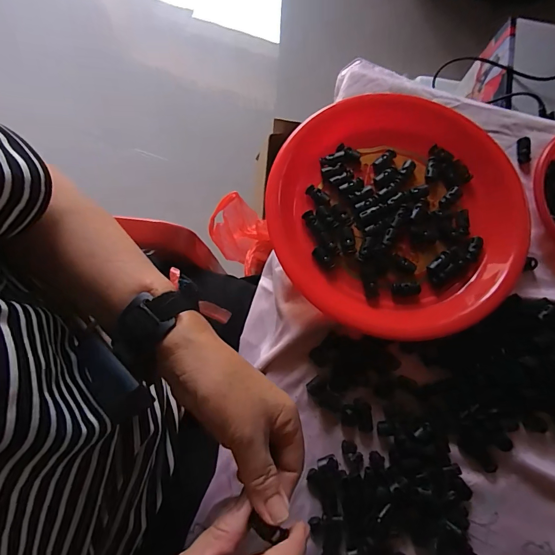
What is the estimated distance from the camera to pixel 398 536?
34.2 centimetres

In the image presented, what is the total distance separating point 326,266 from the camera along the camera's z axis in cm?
36.9

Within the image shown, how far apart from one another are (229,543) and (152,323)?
154mm

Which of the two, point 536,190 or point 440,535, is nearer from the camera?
point 440,535

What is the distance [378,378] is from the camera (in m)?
0.366

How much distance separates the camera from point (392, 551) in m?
0.341

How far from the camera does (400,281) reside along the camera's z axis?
1.196ft

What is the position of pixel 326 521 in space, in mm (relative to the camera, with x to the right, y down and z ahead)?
(46, 230, 346)

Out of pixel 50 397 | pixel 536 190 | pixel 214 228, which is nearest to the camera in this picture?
pixel 50 397

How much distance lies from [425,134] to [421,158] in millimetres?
25

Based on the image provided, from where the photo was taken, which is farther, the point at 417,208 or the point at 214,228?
the point at 214,228

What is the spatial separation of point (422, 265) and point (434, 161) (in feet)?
0.381

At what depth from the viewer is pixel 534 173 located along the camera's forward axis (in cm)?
40.7

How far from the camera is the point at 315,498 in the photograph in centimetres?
35.3

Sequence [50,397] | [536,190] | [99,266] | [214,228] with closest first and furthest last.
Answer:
[50,397] → [99,266] → [536,190] → [214,228]

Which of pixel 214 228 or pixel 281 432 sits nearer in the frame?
pixel 281 432

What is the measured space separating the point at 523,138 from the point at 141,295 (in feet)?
1.419

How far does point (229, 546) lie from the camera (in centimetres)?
23.8

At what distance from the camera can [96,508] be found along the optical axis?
29.7cm

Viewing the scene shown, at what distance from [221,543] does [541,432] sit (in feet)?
1.055

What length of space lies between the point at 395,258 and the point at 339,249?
5.7cm

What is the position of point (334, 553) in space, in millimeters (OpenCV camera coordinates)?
(53, 255, 339)

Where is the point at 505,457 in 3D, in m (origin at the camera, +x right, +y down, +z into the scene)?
(0.221, 0.174, 0.355)
